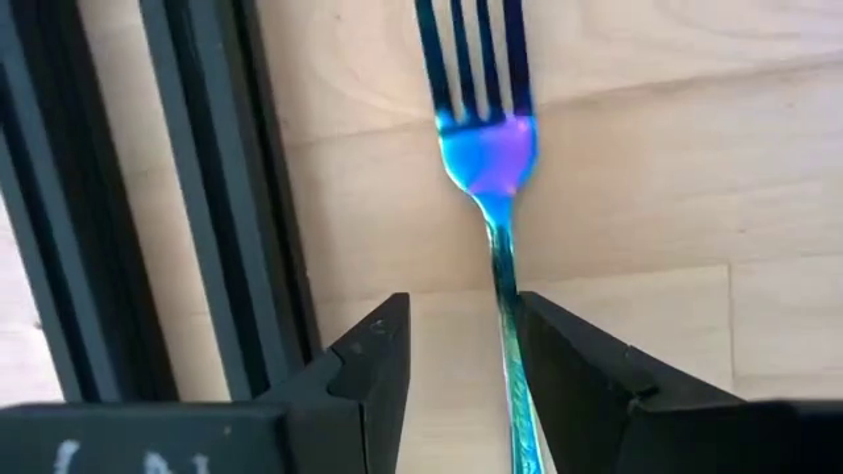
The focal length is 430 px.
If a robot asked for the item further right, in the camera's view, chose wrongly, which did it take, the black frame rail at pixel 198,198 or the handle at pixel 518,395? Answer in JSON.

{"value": "the black frame rail"}

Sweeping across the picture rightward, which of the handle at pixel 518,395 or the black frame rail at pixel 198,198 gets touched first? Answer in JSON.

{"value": "the black frame rail"}

